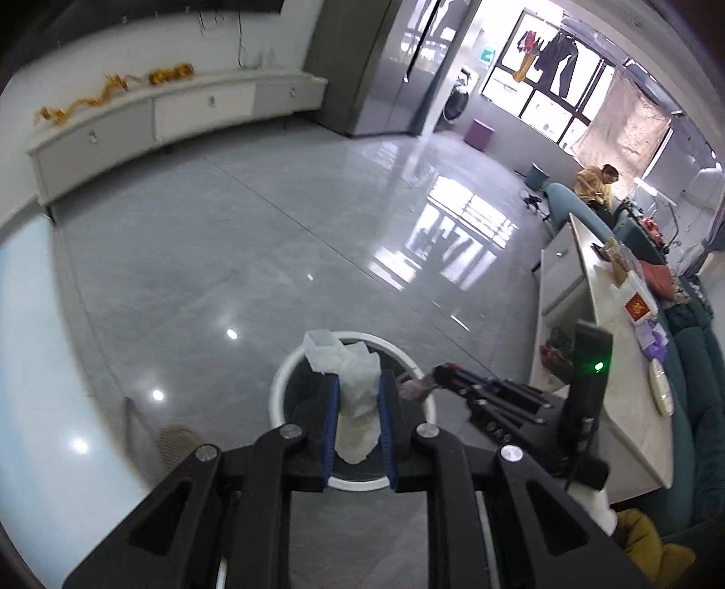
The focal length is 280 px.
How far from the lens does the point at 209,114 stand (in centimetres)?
102.8

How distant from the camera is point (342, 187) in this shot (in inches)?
49.36

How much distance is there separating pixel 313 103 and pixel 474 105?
254.7cm

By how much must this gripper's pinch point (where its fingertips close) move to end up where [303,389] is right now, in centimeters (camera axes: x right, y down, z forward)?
(-9.2, 10.6, 31.5)

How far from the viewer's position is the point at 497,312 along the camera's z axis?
106.2 cm

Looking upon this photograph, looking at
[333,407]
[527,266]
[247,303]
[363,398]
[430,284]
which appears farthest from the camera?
[527,266]

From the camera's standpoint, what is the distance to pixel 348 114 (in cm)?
156.5

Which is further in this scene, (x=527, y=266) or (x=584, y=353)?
(x=527, y=266)

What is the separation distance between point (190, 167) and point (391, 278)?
1089mm

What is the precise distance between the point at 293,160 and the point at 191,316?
40.67 inches

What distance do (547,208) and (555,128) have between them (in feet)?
4.721

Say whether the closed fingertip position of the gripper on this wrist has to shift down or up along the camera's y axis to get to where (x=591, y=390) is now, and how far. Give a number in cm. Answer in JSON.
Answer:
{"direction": "down", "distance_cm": 1.9}

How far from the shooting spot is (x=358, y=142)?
170.9cm

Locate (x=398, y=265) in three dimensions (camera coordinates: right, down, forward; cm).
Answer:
(14.8, -14.7, 102.4)

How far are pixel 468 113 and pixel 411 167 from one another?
2.297m

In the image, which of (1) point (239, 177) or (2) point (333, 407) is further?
(1) point (239, 177)

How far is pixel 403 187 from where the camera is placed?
1453 millimetres

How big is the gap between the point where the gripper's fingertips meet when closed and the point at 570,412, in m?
0.143

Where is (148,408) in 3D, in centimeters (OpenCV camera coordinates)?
(-48.9, 24.1, 47.9)

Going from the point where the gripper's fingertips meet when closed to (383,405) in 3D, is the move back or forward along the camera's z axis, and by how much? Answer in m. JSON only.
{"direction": "back", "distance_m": 0.036}

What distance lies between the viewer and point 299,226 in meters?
0.993

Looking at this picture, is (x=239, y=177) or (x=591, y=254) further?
(x=239, y=177)

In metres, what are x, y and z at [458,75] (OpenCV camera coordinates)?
(0.988, -2.269, 1.911)

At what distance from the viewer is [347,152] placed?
153.6 centimetres

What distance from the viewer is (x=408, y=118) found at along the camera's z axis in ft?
6.633

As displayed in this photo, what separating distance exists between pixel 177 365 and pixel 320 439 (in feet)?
2.184

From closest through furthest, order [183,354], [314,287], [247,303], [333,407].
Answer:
1. [333,407]
2. [183,354]
3. [247,303]
4. [314,287]
